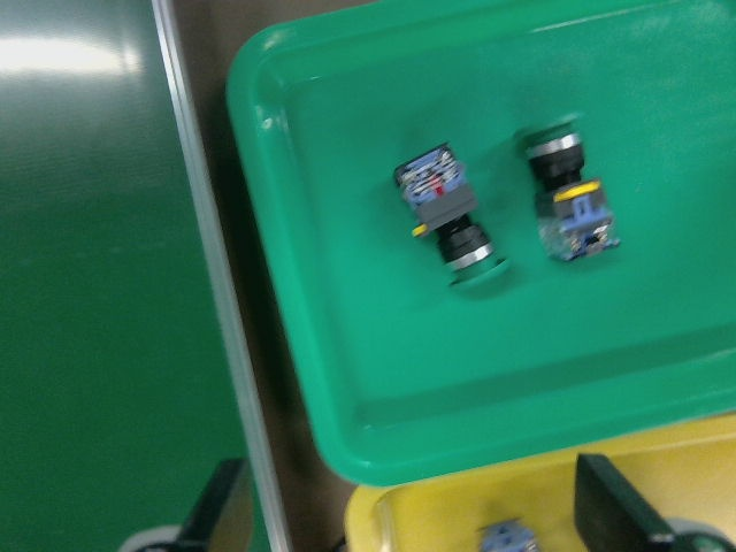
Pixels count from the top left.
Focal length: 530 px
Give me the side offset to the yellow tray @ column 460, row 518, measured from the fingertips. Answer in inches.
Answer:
Maybe 2 in right.
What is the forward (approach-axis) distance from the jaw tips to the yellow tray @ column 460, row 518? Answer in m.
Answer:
0.17 m or so.
